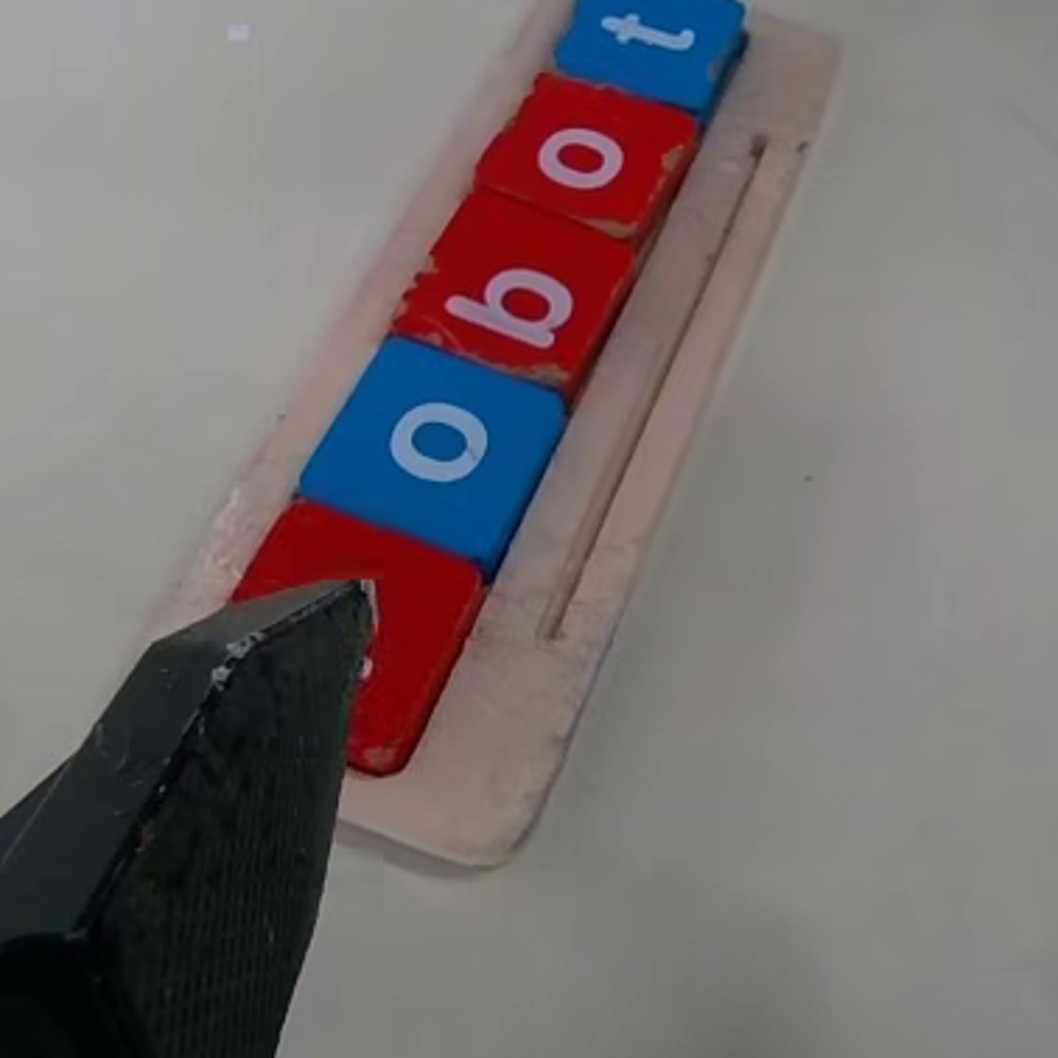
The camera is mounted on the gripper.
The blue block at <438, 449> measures 3.1 cm across.
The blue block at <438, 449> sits 16.4 cm from the camera.
